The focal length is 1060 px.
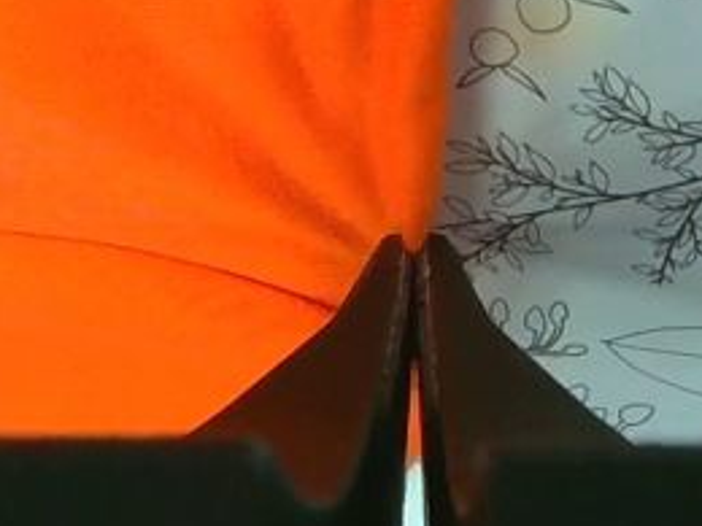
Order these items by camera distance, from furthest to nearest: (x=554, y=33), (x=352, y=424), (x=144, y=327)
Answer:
(x=144, y=327) → (x=554, y=33) → (x=352, y=424)

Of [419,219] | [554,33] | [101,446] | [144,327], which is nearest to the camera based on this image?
[101,446]

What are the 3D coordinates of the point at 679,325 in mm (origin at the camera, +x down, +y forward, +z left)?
(9, 153, -48)

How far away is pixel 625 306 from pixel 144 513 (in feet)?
0.422

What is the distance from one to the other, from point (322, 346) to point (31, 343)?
0.366 ft

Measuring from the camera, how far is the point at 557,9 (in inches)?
5.01

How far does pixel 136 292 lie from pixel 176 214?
0.022m

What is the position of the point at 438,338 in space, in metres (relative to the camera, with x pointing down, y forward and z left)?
(0.007, 0.104, -0.009)

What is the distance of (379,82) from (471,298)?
3.6cm

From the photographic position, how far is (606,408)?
0.170 meters

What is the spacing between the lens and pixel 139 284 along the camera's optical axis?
7.22 inches

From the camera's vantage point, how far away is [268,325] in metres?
0.178

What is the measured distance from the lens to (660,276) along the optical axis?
149 mm

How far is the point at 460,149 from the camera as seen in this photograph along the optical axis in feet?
0.482

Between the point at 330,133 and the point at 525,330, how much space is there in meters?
0.045

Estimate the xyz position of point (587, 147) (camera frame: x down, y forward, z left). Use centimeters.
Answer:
(-1.5, 13.9, -3.1)

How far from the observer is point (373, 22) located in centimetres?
13.4

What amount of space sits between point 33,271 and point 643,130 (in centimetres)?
11.0

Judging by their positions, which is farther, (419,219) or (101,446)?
(419,219)

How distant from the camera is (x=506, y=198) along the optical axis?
15.0 cm

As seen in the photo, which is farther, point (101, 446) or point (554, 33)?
point (554, 33)

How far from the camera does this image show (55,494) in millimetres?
35
